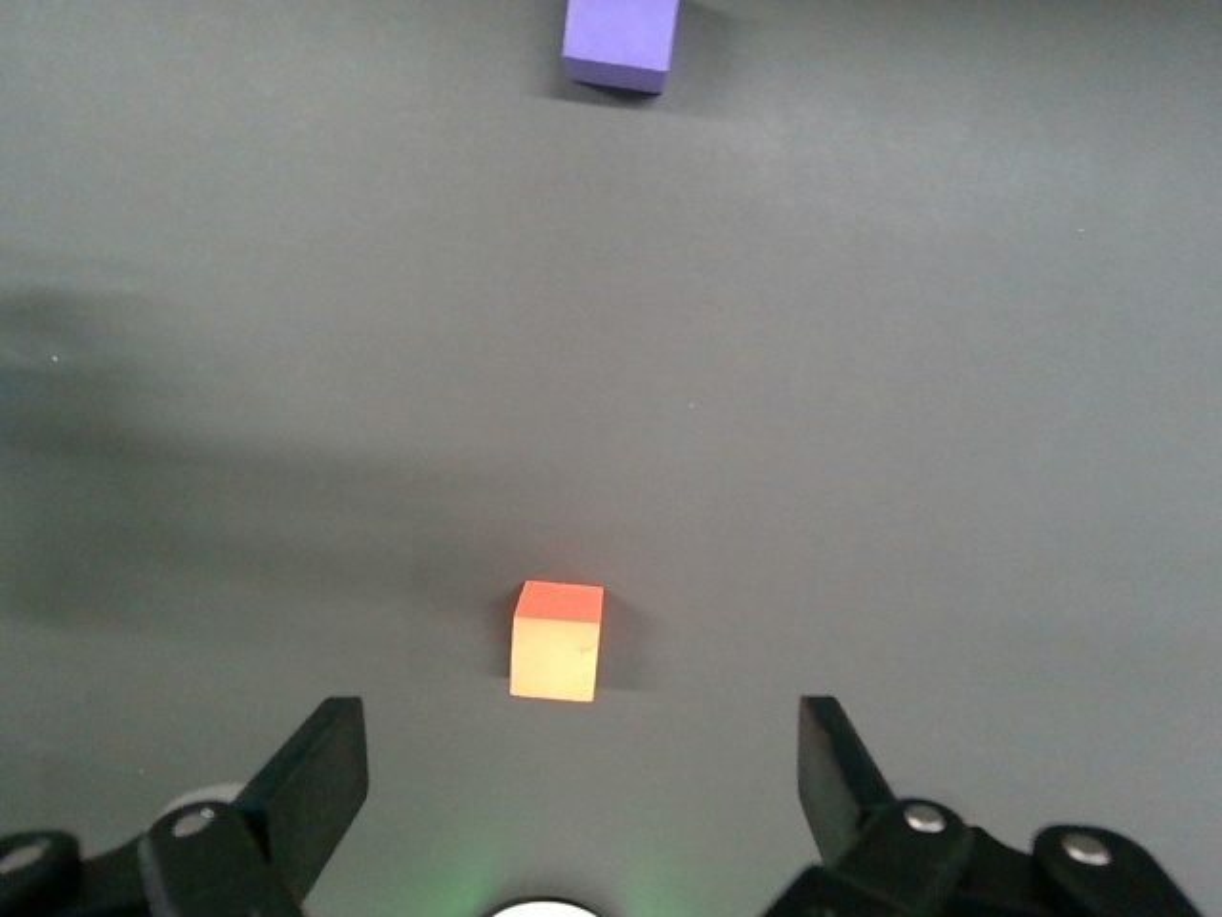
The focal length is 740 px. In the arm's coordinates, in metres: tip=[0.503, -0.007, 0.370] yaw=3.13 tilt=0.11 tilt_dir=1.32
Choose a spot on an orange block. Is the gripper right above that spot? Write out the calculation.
Orange block: at (558, 640)
Going straight down, the gripper lands at: (608, 429)
Error right in the image ≈ -0.035 m
Error up in the image ≈ -0.140 m
Image right, in the arm's axes = (cos(yaw), sin(yaw)) = (cos(3.13), sin(3.13)) = (-1.000, 0.012)
Image up, in the arm's axes = (-sin(yaw), cos(yaw)) = (-0.012, -1.000)
Move = error right × image right + error up × image up = -0.035 × (-1.000, 0.012) + (-0.140) × (-0.012, -1.000) = (0.037, 0.140) m
Goal = tip + move = (0.503, -0.007) + (0.037, 0.140) = (0.540, 0.133) m
Distance to move = √(0.037² + 0.140²) = 0.145 m
Lined up (within 0.02 m)? 0.145 ≥ 0.02, so no
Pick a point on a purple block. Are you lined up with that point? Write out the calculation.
Purple block: at (621, 44)
Going straight down, the gripper lands at: (608, 429)
Error right in the image ≈ 0.012 m
Error up in the image ≈ 0.235 m
Image right, in the arm's axes = (cos(yaw), sin(yaw)) = (cos(3.13), sin(3.13)) = (-1.000, 0.012)
Image up, in the arm's axes = (-sin(yaw), cos(yaw)) = (-0.012, -1.000)
Move = error right × image right + error up × image up = 0.012 × (-1.000, 0.012) + 0.235 × (-0.012, -1.000) = (-0.015, -0.235) m
Goal = tip + move = (0.503, -0.007) + (-0.015, -0.235) = (0.488, -0.242) m
Distance to move = √((-0.015)² + (-0.235)²) = 0.235 m
Lined up (within 0.02 m)? 0.235 ≥ 0.02, so no
